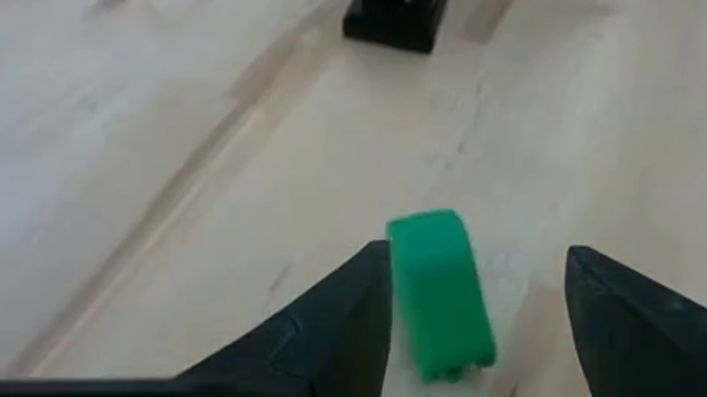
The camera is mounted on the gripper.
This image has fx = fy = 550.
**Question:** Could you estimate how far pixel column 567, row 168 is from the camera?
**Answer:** around 17.2 cm

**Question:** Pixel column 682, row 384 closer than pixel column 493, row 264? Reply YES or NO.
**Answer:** YES

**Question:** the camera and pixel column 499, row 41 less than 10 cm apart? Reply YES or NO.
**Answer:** NO

